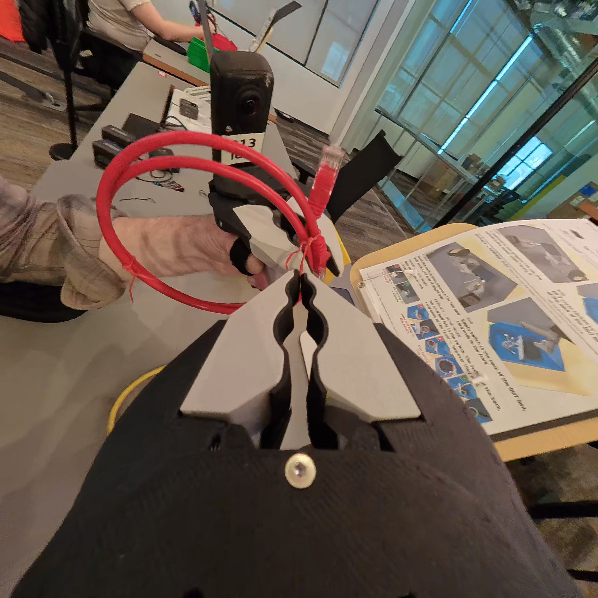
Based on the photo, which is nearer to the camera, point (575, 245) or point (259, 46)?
point (575, 245)

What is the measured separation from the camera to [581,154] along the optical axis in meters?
4.183

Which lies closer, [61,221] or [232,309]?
[232,309]

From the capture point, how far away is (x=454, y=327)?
0.353 metres

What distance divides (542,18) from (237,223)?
6267 millimetres

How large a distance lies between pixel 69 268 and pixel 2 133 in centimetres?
217.1

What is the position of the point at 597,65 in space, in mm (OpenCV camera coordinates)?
(1314, -1025, 1103)

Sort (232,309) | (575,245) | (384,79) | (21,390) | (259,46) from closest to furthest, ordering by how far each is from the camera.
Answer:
(232,309), (21,390), (575,245), (259,46), (384,79)

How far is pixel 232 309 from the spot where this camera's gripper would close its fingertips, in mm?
80

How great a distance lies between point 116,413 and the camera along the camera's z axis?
31.9 centimetres

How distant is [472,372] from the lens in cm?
31.8

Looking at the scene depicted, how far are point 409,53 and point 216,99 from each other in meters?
5.877

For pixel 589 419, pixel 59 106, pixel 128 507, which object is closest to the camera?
pixel 128 507

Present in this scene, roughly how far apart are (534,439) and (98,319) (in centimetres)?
57.6

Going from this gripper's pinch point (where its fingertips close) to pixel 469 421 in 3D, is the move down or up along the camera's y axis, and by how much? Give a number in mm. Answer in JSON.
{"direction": "down", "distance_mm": 46}

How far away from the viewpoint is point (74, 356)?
0.336 m

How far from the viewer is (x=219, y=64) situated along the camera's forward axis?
0.170 m

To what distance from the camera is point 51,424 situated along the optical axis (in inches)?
11.24

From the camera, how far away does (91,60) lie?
1.625 meters

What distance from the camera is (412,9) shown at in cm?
366.4

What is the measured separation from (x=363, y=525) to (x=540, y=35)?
6.806 m

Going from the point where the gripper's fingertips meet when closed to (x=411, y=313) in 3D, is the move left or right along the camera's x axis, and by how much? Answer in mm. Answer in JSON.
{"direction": "right", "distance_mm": 171}

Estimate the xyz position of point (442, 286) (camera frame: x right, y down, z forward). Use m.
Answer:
(0.223, -0.019, 0.390)

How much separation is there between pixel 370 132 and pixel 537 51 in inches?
121.44

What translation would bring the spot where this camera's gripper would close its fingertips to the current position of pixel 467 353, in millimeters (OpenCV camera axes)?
(221, 87, 178)

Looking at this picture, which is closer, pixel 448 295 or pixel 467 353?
pixel 467 353

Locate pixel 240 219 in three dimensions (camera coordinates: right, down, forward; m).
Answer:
(-0.045, -0.061, 0.194)
